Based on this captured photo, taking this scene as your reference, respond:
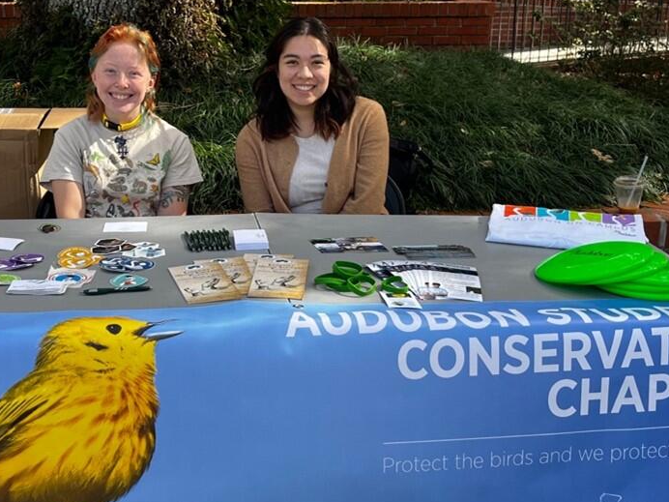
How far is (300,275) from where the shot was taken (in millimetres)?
2591

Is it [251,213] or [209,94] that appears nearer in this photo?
[251,213]

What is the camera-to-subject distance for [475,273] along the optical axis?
270 cm

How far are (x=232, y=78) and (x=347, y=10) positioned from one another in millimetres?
1741

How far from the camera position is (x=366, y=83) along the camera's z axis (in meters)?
5.33

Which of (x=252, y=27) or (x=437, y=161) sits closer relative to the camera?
(x=437, y=161)

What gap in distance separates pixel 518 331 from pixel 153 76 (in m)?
1.76

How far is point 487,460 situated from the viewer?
2.45 m

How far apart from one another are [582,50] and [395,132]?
5522mm

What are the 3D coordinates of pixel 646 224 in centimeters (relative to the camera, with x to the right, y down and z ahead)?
(121, -11, 423)

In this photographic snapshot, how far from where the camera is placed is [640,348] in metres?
2.43

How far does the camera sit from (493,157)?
184 inches

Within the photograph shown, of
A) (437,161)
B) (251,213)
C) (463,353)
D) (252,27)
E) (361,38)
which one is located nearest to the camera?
(463,353)

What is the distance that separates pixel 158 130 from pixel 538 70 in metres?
3.82

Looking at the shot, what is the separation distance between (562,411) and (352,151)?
1.39 metres

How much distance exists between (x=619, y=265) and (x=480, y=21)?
196 inches

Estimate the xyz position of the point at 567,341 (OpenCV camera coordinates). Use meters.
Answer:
(0.51, 0.20, 2.41)

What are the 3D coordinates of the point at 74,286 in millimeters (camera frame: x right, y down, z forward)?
(-630, 87, 2502)

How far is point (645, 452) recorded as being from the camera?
8.22 ft

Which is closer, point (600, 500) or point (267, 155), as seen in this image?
point (600, 500)

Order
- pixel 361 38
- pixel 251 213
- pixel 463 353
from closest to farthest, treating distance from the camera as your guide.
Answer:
pixel 463 353, pixel 251 213, pixel 361 38

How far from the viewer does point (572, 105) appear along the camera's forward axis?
5544 millimetres

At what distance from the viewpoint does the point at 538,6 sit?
12.1m
